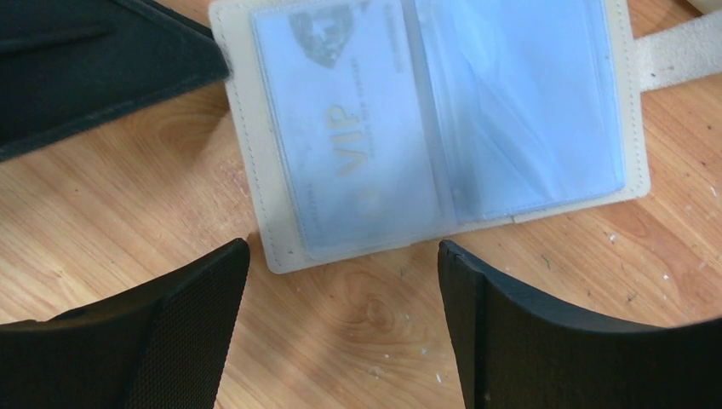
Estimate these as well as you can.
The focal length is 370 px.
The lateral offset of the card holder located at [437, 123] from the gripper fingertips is 1.5in right.
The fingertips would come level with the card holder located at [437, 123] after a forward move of 1.5in.
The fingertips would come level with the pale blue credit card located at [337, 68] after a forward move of 1.9in.
